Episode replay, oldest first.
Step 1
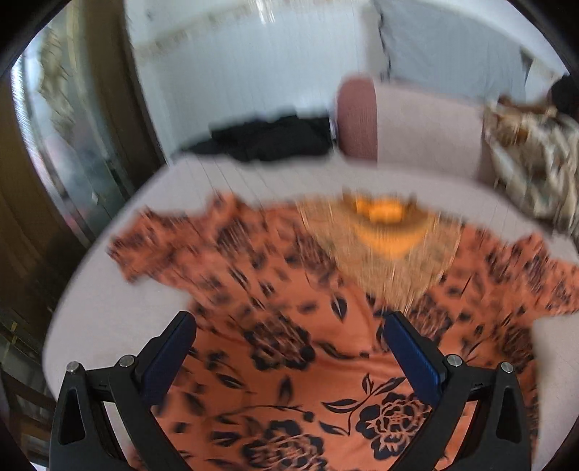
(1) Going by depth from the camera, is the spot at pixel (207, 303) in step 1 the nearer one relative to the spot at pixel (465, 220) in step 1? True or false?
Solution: True
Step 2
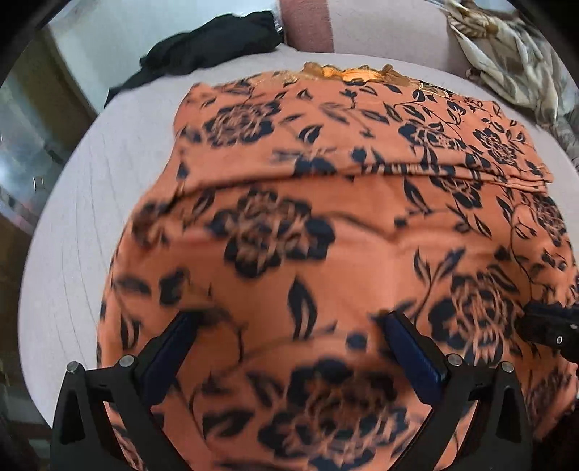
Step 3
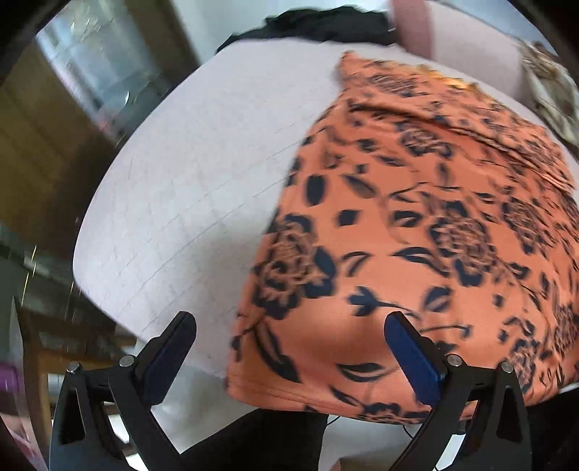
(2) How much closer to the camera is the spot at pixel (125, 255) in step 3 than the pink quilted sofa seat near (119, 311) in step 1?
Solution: 2.6 inches
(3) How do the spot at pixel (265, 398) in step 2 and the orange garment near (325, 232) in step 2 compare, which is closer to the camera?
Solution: The spot at pixel (265, 398) in step 2
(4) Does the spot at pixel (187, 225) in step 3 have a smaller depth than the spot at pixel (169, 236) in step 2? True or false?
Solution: False
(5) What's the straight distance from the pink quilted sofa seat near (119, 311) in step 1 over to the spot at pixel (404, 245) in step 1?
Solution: 17.2 inches
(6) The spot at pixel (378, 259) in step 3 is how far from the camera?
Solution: 5.3 inches
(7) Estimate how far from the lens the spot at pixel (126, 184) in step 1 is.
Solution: 27.7 inches
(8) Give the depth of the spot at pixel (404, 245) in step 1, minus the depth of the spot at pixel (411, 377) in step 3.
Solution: 8.1 inches
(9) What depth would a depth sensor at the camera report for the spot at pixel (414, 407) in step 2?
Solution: 3.3 inches
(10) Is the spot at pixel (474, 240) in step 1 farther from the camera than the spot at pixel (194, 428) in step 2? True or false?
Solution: True
